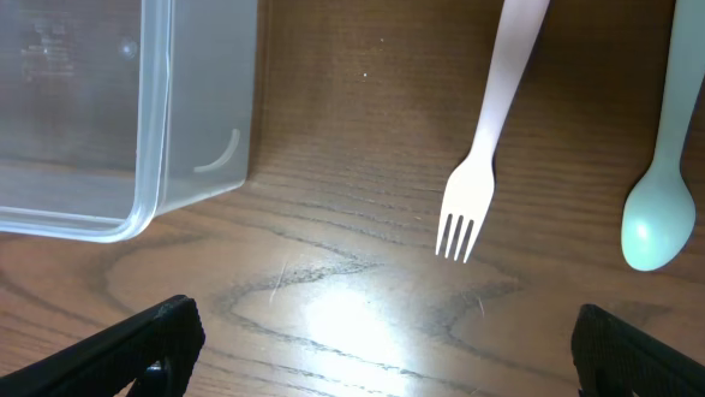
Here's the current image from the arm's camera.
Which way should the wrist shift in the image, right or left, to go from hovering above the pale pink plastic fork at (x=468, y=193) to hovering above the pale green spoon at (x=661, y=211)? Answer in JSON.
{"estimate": "right"}
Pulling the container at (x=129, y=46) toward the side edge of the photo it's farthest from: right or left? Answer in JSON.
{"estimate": "right"}
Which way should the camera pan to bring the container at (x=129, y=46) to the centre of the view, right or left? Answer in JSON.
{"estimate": "left"}
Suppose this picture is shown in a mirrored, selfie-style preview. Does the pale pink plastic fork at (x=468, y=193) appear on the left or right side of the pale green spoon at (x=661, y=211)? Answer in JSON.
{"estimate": "right"}
